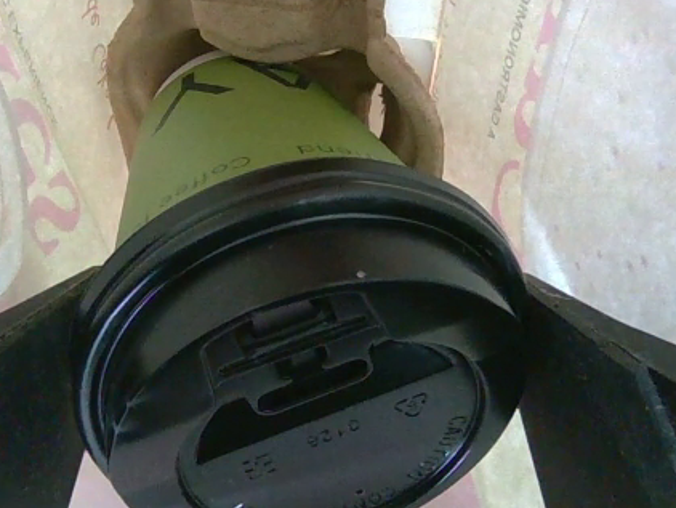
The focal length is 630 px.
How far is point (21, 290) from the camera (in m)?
0.281
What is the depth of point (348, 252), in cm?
9.7
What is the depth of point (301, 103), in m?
0.143
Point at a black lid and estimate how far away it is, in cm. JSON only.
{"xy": [298, 350], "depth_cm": 9.6}
